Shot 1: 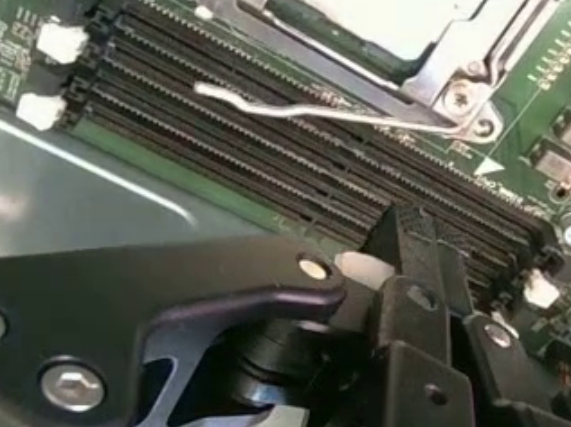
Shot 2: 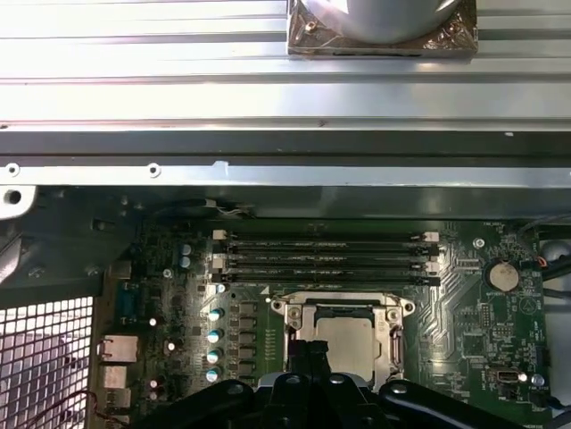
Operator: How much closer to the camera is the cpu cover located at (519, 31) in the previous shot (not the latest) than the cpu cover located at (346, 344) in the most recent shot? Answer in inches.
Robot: 2.6 inches
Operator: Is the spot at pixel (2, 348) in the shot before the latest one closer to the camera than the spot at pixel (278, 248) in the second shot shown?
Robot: yes
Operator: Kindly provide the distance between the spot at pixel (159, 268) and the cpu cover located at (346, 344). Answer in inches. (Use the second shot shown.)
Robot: 5.7 inches
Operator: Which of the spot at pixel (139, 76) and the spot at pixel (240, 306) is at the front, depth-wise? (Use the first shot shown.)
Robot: the spot at pixel (240, 306)
